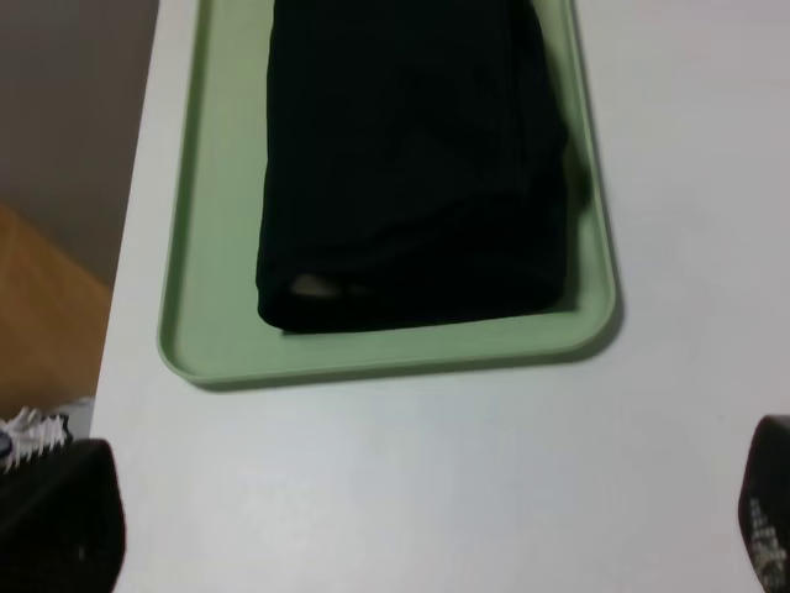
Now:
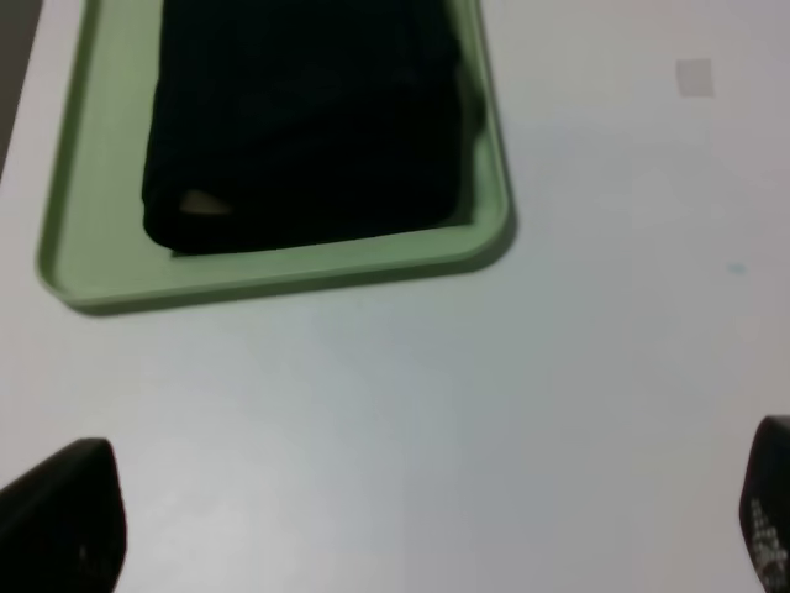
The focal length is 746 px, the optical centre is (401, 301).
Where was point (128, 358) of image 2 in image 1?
[245, 438]
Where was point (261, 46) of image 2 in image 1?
[371, 135]
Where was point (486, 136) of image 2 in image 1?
[592, 213]
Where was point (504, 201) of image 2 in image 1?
[612, 289]
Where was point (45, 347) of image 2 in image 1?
[168, 423]
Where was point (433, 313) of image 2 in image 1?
[539, 403]
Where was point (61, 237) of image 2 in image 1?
[181, 313]
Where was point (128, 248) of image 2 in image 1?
[243, 326]
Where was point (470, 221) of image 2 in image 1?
[576, 308]
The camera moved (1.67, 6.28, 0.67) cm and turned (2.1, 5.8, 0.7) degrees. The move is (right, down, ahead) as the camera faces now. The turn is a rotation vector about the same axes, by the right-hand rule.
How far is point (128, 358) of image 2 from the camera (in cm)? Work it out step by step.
Match in image 1: (245, 438)
Lens distortion: small
Without the rotation = (245, 438) rotated by (-2.1, -5.8, -0.7) degrees = (165, 473)
Disparity in y = 473 − 358 = 115 px
Pixels from centre = 473 − 301 = 172 px
Depth = (focal length × move down − pixels from centre × move ahead) ÷ disparity = (746 × 6.28 − 172 × 0.67) ÷ 115 = (4684.88 − 115.24) ÷ 115 = 4569.64 ÷ 115 = 39.7 cm
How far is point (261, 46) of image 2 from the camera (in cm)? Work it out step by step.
Match in image 1: (371, 135)
Lens distortion: small
Without the rotation = (371, 135) rotated by (-2.1, -5.8, -0.7) degrees = (293, 163)
Disparity in y = 163 − 46 = 117 px
Pixels from centre = 163 − 301 = -138 px
Depth = (focal length × move down − pixels from centre × move ahead) ÷ disparity = (746 × 6.28 − (-138) × 0.67) ÷ 117 = (4684.88 − (-92.46)) ÷ 117 = 4777.34 ÷ 117 = 40.8 cm
